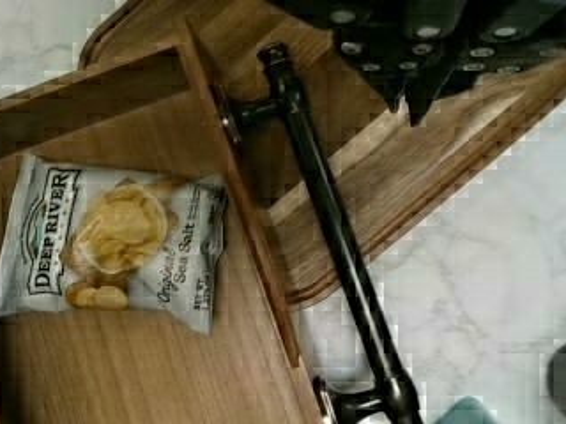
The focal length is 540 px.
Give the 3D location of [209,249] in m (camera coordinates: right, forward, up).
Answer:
(-0.056, 0.417, -0.029)

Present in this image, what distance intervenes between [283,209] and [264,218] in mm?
49

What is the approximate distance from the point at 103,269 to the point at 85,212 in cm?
4.7

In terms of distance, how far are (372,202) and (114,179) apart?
20.9 cm

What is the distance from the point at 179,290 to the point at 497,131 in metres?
0.288

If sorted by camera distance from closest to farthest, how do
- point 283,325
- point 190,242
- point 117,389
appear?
point 283,325 → point 190,242 → point 117,389

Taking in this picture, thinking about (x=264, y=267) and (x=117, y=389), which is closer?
(x=264, y=267)

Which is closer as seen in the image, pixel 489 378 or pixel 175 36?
pixel 175 36

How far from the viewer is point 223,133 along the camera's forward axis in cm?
37.4

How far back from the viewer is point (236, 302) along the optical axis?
0.443 metres

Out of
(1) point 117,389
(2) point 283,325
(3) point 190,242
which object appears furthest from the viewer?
(1) point 117,389

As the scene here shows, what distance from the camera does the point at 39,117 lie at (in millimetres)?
430

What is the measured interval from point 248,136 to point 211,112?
0.307 ft

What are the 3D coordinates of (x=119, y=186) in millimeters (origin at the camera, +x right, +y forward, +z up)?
(-126, 427, 20)

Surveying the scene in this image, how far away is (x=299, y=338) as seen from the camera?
1.243 feet

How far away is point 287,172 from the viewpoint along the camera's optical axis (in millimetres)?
464

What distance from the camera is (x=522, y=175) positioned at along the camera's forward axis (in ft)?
1.501

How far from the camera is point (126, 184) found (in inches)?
16.80

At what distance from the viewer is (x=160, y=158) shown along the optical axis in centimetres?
46.1

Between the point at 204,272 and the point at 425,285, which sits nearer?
the point at 204,272

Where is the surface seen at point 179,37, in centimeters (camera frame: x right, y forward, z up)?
(-7.2, 38.0, 12.1)

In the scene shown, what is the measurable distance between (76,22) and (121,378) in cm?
32.5

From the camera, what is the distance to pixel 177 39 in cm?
38.0
